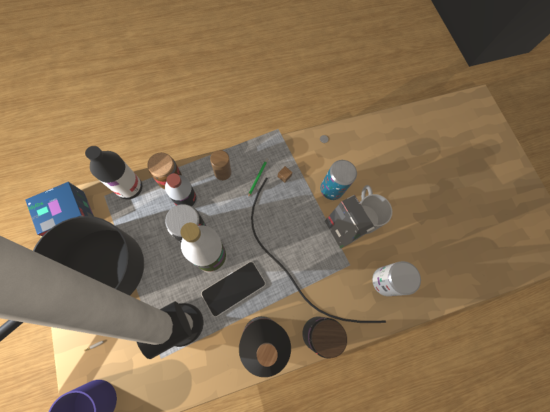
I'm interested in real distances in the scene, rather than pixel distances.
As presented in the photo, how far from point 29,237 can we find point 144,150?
0.606 meters

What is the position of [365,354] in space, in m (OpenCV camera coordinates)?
(0.374, 0.615, 1.328)

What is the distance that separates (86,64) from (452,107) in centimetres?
170.1

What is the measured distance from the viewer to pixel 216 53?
5.660 ft

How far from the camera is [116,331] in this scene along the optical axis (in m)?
0.390

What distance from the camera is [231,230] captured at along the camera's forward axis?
0.831 m

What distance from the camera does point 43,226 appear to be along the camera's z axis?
0.728 m

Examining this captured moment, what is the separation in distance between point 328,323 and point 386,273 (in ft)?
0.598

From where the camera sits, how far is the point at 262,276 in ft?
2.631

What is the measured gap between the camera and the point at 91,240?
796 millimetres

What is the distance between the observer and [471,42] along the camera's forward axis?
1.755m

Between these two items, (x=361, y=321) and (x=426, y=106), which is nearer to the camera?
(x=361, y=321)

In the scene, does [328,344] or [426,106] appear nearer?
[328,344]

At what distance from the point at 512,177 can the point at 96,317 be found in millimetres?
1080

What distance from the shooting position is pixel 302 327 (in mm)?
773

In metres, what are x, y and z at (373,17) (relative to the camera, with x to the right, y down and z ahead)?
(0.576, -1.101, 1.875)

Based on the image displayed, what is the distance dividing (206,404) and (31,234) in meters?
1.024

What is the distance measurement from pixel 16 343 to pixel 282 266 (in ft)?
3.890

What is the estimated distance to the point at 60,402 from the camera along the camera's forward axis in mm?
630

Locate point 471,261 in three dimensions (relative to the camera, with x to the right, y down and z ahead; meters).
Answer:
(0.521, 0.148, 0.850)

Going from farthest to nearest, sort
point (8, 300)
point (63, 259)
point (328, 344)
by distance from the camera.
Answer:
1. point (63, 259)
2. point (328, 344)
3. point (8, 300)

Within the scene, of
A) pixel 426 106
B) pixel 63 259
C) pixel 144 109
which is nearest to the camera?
pixel 63 259
